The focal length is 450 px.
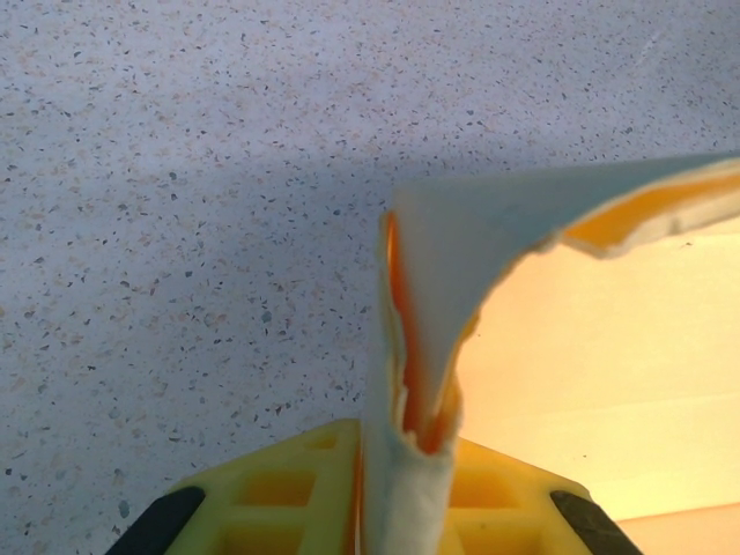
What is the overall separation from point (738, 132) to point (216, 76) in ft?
1.127

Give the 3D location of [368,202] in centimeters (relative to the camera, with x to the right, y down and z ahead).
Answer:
(-0.1, -3.7, 22.8)

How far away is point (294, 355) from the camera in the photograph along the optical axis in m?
0.190

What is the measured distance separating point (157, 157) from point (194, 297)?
2.99 inches

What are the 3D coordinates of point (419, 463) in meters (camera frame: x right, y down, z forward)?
(0.005, 0.018, 0.043)

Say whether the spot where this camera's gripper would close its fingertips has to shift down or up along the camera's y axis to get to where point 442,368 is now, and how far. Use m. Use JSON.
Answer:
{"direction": "up", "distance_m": 0.025}

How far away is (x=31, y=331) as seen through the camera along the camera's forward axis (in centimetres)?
17.5

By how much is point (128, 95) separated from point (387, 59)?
147 mm

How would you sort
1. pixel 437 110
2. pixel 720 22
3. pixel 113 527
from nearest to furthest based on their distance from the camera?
pixel 113 527
pixel 437 110
pixel 720 22

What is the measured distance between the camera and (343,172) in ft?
0.762

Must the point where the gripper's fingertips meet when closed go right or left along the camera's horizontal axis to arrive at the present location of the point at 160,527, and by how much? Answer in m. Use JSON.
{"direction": "left", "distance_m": 0.027}

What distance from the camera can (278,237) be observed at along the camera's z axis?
0.691ft

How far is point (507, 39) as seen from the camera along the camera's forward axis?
30.2 cm

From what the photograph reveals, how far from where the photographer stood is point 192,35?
0.252 m

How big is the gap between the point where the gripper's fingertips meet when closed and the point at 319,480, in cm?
2.9

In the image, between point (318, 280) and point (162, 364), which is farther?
point (318, 280)

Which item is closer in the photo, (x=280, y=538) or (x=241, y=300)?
(x=280, y=538)

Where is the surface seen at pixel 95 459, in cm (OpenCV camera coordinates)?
(-9.9, 6.6, 16.1)

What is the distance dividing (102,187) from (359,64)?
0.516 feet

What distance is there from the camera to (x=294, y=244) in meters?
0.211

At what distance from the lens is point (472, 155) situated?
0.254 meters

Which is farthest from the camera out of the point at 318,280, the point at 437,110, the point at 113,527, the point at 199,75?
the point at 437,110

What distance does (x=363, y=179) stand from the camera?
0.764ft

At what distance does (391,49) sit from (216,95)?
112 millimetres

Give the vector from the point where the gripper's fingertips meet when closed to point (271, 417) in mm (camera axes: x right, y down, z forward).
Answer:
(-40, 22, 85)

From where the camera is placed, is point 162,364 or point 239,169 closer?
point 162,364

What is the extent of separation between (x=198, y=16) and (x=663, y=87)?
31.1cm
